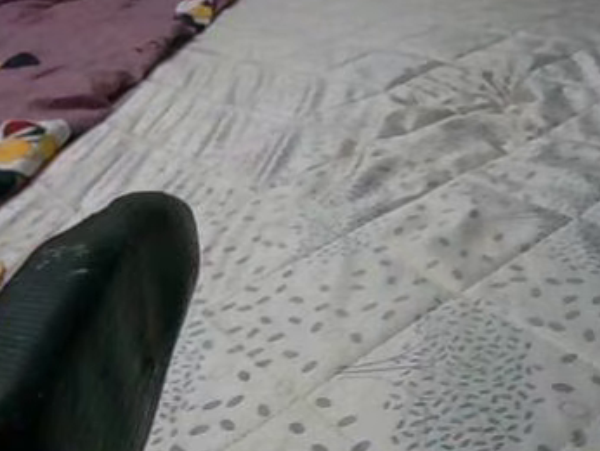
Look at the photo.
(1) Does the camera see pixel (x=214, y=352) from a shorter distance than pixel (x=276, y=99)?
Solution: yes
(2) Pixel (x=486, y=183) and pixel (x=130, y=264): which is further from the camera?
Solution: pixel (x=486, y=183)
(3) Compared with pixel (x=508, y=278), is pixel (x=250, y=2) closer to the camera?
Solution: no
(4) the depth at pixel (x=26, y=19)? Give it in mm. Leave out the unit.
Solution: 1052
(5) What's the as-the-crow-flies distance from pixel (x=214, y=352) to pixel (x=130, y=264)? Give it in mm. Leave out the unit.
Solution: 283
